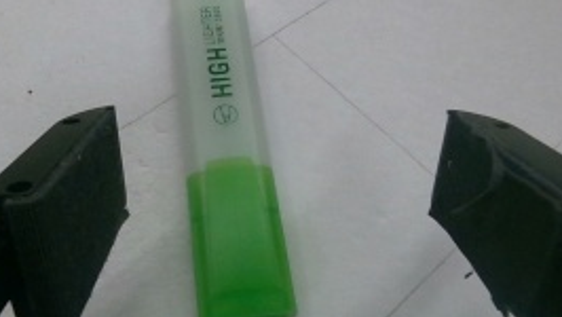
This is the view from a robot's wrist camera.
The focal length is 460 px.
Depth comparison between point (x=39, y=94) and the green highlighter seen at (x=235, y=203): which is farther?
point (x=39, y=94)
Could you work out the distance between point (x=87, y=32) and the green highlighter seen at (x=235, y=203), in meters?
0.089
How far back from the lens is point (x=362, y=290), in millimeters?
124
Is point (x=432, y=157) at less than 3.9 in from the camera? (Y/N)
N
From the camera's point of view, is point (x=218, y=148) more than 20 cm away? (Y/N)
N
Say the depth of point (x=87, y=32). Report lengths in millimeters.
160
